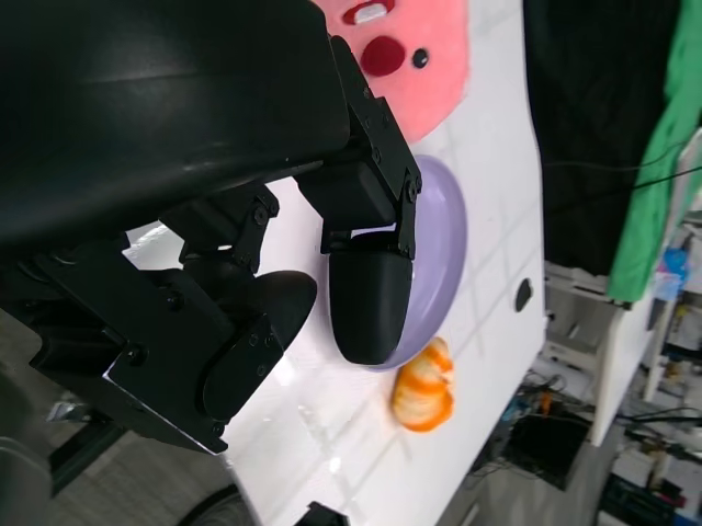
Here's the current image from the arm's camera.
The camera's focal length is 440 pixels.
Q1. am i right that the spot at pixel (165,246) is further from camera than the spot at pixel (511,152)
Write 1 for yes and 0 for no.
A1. 0

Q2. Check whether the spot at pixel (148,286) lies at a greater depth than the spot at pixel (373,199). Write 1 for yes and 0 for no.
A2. 0

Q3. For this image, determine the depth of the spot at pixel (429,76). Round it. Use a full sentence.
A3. Seen from the camera, the spot at pixel (429,76) lies at a depth of 0.24 metres.

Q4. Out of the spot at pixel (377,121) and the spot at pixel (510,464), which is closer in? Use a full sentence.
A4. Comparing the spot at pixel (377,121) with the spot at pixel (510,464), the nearer to the camera is the spot at pixel (377,121).

